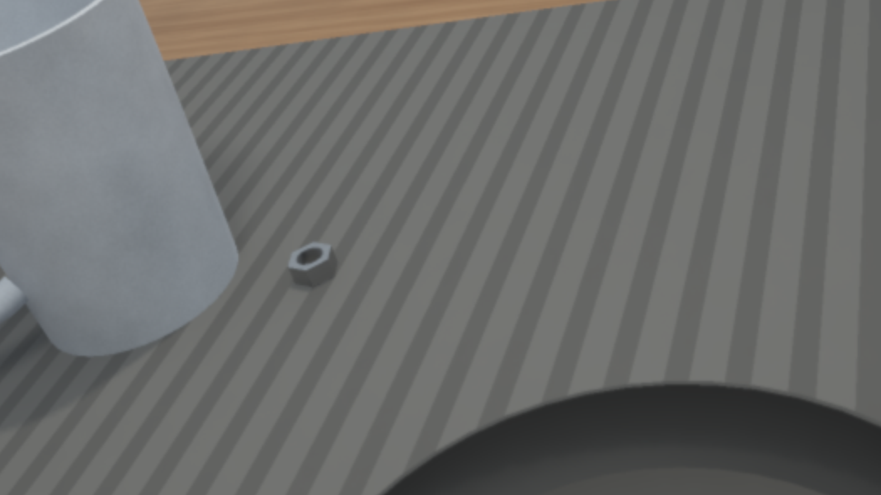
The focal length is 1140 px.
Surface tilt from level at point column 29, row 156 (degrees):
88°
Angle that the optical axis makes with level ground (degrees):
33°
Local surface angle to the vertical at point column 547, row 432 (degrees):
16°
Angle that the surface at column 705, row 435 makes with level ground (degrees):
59°
